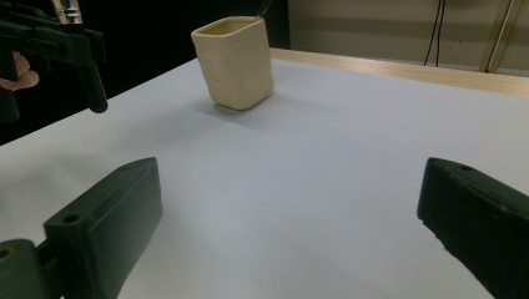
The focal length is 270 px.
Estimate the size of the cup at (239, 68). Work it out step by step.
Actual span ≈ 13.5 cm
Edges: (224, 19), (251, 106)
Apparent span = √((251 − 224)² + (106 − 19)²) = 91 px
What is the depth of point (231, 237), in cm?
22.4
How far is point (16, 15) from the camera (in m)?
0.237
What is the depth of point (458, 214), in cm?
7.5
